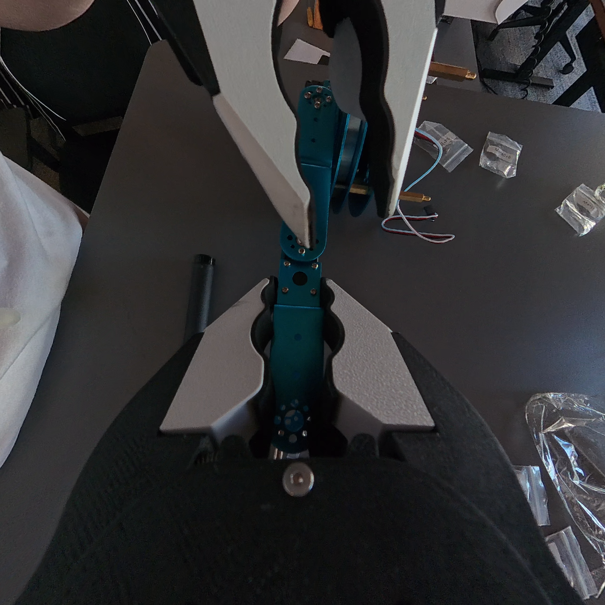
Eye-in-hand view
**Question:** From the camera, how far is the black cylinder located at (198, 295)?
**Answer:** ~20.1 centimetres

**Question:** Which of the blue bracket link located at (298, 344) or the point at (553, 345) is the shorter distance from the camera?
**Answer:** the blue bracket link located at (298, 344)

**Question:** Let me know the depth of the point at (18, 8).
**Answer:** ~17.3 centimetres

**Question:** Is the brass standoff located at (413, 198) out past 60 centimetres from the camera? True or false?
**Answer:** false

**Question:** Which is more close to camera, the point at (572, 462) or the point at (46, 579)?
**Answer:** the point at (46, 579)

